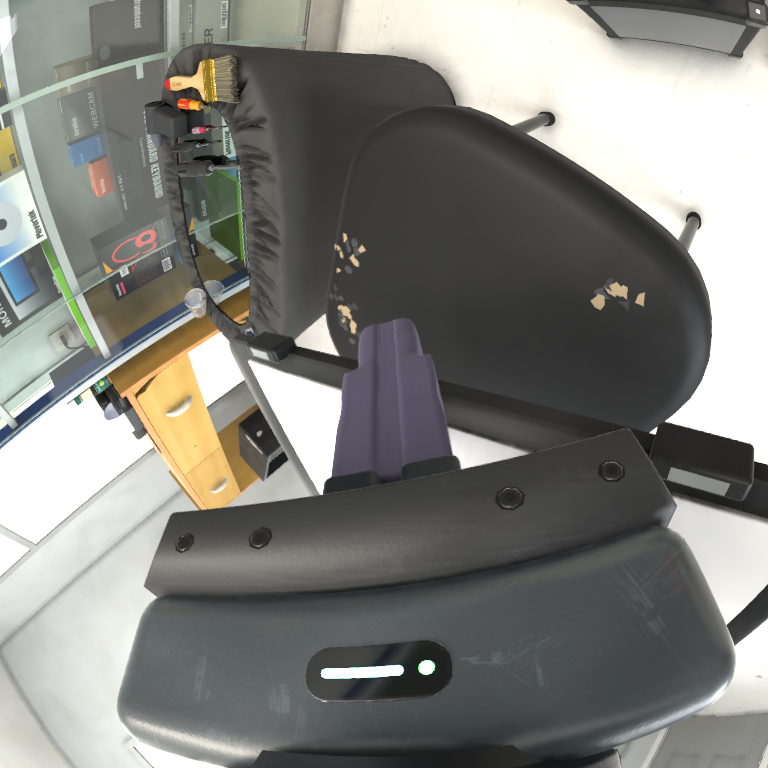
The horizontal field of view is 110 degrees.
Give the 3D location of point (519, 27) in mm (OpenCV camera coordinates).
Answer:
(238, -625, 472)

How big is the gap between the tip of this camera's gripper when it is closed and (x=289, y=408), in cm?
12.2

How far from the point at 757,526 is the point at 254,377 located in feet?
0.936

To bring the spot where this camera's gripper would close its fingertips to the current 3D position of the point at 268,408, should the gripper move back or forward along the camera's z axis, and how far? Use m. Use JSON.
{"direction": "forward", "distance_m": 0.137}

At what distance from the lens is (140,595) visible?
71.12 inches

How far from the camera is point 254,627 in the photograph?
1.95 inches

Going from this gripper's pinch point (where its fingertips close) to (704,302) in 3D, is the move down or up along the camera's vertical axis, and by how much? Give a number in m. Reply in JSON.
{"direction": "up", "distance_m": 0.049}

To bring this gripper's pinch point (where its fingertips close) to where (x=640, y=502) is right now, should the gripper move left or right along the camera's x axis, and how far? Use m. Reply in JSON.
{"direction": "right", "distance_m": 0.035}

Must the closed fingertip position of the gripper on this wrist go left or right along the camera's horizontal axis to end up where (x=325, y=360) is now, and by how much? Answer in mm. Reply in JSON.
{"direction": "left", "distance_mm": 33}

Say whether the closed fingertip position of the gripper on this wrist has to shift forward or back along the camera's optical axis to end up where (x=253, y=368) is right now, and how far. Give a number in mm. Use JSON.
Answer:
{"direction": "forward", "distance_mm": 102}

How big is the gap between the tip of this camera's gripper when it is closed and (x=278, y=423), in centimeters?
17.1

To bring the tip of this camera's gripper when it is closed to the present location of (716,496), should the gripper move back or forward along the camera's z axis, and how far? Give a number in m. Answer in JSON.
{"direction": "back", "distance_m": 0.067}

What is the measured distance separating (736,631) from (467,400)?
0.539 ft

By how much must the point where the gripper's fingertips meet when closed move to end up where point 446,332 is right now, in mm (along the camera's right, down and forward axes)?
(61, -41, 254)

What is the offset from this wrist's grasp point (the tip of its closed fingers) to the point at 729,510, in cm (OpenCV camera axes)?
(9.8, 4.9, -7.1)

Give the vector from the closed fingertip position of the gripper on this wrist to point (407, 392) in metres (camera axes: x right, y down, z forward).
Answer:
(0.002, 0.014, -0.048)

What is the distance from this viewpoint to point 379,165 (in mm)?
335

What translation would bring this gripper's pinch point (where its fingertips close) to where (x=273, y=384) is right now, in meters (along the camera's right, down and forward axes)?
(-0.074, 0.012, 0.094)

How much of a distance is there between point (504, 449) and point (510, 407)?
0.016 metres

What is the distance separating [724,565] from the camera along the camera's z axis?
0.297 feet
